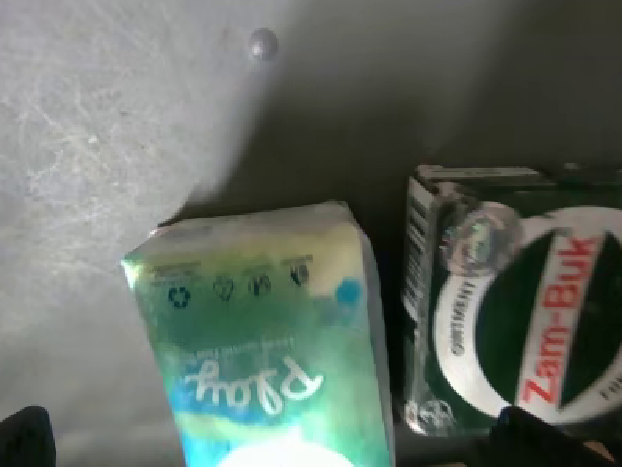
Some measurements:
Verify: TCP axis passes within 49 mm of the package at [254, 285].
yes
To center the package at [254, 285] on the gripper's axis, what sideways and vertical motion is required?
2 mm to the left, 21 mm up
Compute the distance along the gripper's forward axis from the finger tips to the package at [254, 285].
about 20 mm
